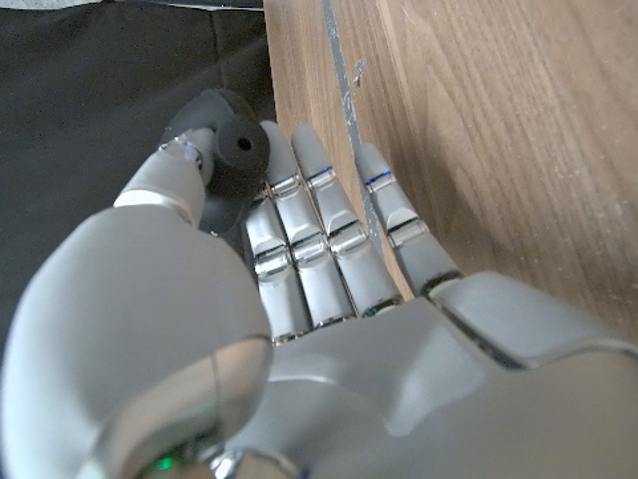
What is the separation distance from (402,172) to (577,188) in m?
0.114

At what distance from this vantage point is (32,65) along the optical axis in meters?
0.507

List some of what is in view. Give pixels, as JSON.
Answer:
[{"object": "blower", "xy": [226, 149]}]

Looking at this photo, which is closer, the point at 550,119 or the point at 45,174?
the point at 550,119

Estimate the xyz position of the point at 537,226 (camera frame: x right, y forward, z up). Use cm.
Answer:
(9.8, 14.3, 0.5)

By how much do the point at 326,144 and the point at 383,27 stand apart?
13.8 cm

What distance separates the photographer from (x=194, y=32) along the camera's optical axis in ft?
2.077

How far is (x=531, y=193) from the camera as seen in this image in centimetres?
14.5

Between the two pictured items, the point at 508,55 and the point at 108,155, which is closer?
the point at 508,55

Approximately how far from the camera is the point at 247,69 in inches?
25.35

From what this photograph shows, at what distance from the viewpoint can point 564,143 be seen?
0.434ft

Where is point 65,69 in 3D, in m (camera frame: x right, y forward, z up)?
(-0.476, 0.524, 0.292)

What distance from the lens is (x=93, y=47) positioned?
1.822ft

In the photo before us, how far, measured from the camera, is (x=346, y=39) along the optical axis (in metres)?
0.308

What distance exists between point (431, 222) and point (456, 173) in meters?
0.034

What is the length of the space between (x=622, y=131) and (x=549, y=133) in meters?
0.024

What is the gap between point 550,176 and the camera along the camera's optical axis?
0.450ft

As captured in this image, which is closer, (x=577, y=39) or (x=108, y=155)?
(x=577, y=39)
